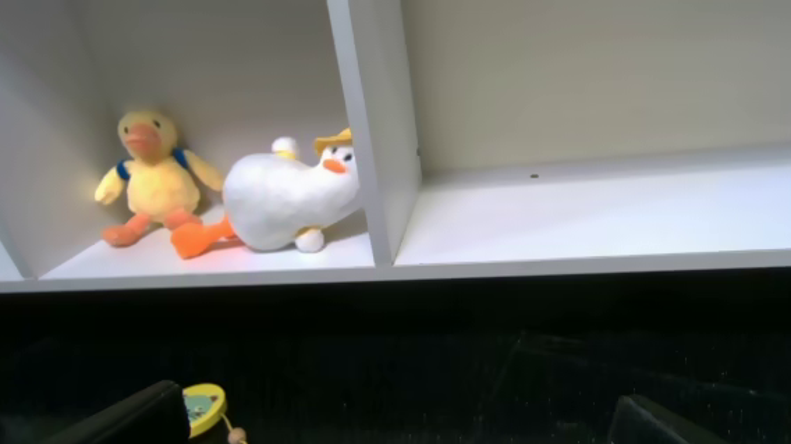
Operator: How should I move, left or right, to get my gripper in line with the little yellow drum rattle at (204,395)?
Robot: left
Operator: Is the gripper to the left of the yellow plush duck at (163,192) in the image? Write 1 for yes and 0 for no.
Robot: 0
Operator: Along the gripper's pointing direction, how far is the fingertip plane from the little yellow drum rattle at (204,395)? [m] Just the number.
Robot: 0.176
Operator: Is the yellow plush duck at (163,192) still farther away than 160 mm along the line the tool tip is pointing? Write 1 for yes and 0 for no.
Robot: 1
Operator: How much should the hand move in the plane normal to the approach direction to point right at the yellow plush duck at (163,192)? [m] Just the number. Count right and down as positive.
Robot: [-0.237, 0.080]
